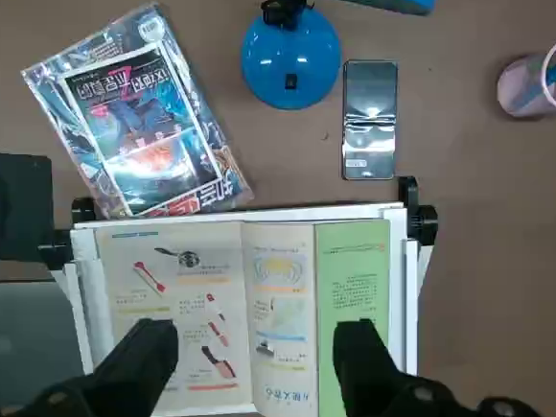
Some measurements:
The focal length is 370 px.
- Is the white stand near (405,295) less than 30 centimetres from the camera? Write null for anything that's not in the picture.
- no
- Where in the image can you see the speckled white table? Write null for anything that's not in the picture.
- null
- depth from camera for point (206,219)
Roughly is fine.
- 44 centimetres
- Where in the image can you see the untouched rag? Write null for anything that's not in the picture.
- null
- Range to point (550,148)? Roughly is fine.
- 54 centimetres
- At which pixel can you see the worktop, and how far away, in centimetres? Write null for anything that's not in the picture.
- (506,266), 57 centimetres
